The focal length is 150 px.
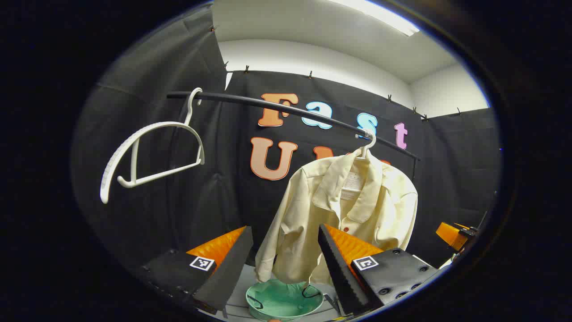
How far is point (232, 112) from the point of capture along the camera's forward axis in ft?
3.196

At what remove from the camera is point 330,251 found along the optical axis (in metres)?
0.088

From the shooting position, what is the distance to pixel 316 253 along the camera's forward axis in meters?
0.336

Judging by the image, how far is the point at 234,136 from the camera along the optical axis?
100.6 centimetres

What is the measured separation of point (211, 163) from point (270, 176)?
1.424 ft

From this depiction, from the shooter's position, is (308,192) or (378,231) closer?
(378,231)

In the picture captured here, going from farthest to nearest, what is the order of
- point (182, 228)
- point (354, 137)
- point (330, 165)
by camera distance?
point (354, 137)
point (182, 228)
point (330, 165)

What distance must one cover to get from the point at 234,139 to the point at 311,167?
31.30 inches

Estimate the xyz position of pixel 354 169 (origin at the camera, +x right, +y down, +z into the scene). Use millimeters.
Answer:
(181, 20, 345)

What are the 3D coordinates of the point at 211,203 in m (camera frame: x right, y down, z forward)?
(-0.539, 0.333, 0.899)

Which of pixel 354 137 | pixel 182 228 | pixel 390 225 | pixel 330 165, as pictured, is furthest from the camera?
pixel 354 137

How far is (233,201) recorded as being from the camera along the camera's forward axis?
3.449 ft

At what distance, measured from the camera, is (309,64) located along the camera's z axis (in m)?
1.027

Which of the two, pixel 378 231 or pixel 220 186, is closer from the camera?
pixel 378 231

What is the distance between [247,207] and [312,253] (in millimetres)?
790

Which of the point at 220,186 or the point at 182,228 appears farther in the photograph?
the point at 220,186

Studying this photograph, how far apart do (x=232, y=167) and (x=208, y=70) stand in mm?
810

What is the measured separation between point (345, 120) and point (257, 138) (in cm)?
65.1

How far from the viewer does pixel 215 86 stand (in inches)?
31.88

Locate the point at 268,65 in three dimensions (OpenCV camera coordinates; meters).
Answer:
(-0.157, -0.996, 1.013)

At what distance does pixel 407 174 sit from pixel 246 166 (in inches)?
49.99

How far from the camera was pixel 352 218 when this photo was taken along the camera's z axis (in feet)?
1.023

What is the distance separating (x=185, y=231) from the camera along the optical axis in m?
0.609
